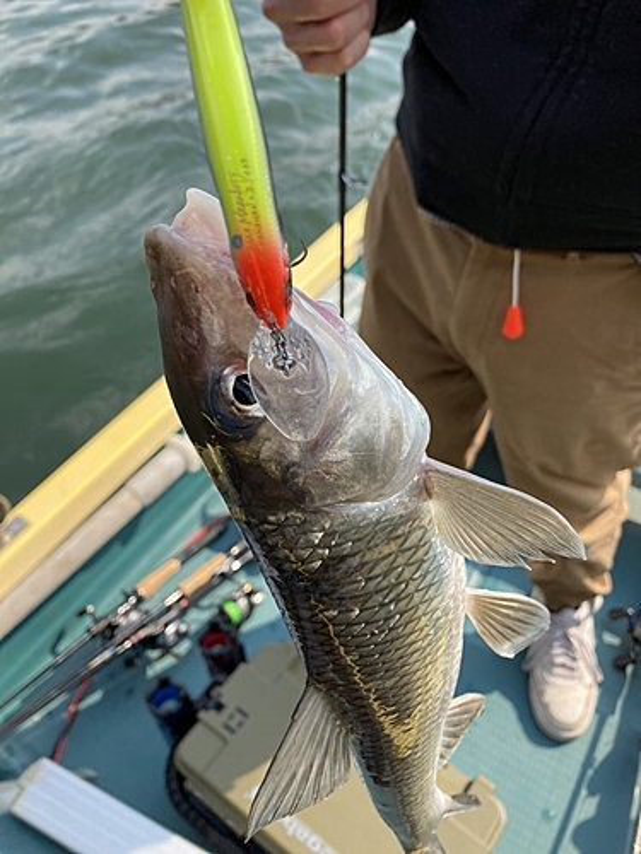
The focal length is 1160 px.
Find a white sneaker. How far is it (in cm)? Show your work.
Pixel: (564, 672)
Edges: (558, 740), (571, 608)
Size in the image = sqrt((571 - 558)**2 + (740 - 608)**2) = 133 px
Physical size ~ 20.0 cm
Distance = focal length * physical size / size in the image = 1160 * 20.0 / 133 = 174.4 cm
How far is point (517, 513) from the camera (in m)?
1.094
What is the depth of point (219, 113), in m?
0.825
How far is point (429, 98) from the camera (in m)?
1.321
